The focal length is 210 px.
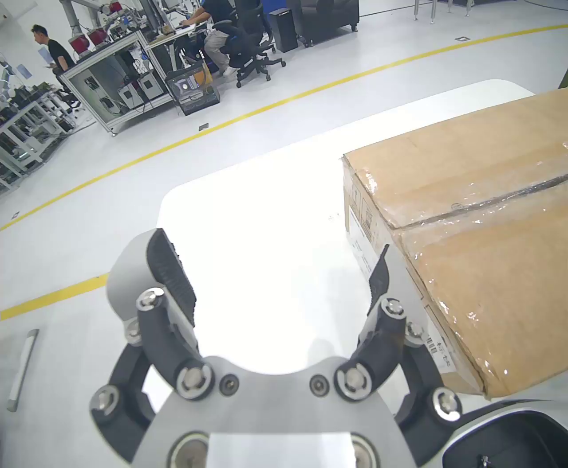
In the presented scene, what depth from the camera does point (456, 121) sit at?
0.225m

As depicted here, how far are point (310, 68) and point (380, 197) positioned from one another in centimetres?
291.8

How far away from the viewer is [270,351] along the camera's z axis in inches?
11.96

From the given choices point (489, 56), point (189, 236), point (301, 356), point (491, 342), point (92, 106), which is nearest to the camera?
point (491, 342)

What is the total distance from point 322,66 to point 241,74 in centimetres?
104.2

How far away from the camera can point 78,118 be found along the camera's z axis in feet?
13.249

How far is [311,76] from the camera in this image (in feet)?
7.380

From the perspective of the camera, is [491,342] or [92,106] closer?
[491,342]

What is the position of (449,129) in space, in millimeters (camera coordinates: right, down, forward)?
(189, -117, 221)

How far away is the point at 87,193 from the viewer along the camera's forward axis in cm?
208.1

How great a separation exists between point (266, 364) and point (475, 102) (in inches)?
28.88

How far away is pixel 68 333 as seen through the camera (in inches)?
45.64

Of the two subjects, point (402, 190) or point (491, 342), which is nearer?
point (491, 342)

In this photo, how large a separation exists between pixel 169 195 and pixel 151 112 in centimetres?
318.8

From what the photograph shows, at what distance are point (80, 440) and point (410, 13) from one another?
17.852 feet

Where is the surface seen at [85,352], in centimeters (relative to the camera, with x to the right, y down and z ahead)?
(-102.7, 62.7, 106.3)

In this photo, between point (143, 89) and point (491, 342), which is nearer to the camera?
point (491, 342)

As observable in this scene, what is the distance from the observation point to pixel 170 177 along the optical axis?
1803 mm

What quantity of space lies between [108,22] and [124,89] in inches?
38.49

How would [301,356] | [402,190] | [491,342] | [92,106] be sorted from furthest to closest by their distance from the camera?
[92,106]
[301,356]
[402,190]
[491,342]

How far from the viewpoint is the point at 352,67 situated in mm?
2152

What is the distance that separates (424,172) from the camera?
18.4cm

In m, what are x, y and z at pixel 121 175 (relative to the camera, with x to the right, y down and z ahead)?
(-1.570, -0.617, 2.084)
